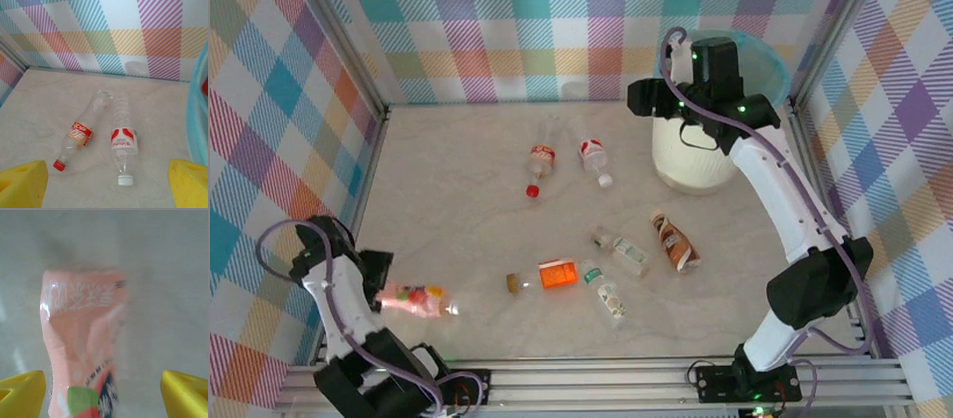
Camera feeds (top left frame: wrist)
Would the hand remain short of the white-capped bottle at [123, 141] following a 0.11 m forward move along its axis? yes
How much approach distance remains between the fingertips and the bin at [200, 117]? 0.036 m
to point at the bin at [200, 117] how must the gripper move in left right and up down right by 0.066 m, then up by 0.012 m
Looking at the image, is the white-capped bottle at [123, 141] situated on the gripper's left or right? right
